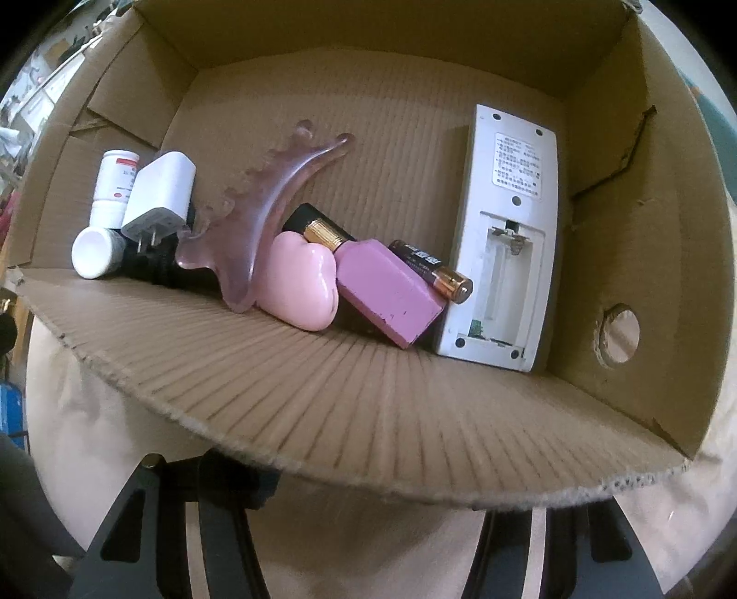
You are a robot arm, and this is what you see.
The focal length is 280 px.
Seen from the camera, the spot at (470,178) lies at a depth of 9.7 centimeters.
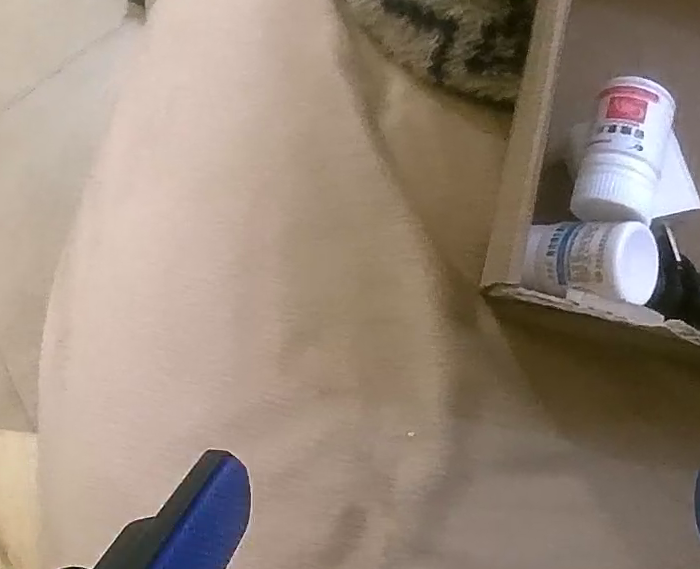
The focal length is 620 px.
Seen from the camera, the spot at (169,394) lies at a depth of 22.0 centimeters.
